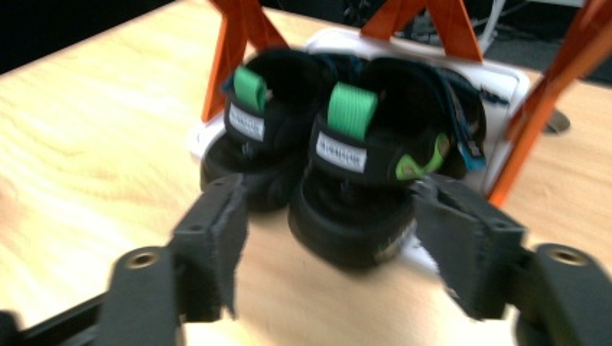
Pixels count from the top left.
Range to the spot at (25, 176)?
Approximately 26.9 cm

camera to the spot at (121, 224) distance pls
Approximately 23.0 cm

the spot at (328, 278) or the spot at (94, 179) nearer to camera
The spot at (328, 278)

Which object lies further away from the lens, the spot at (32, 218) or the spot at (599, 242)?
The spot at (32, 218)

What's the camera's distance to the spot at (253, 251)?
Approximately 20.9 cm

